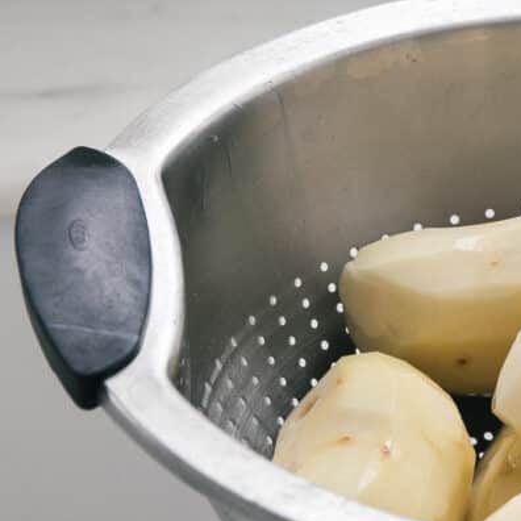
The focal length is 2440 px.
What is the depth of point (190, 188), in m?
0.72
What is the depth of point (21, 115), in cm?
98.5
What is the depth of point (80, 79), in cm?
101.5
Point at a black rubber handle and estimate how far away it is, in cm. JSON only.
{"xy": [86, 267], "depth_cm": 65.7}
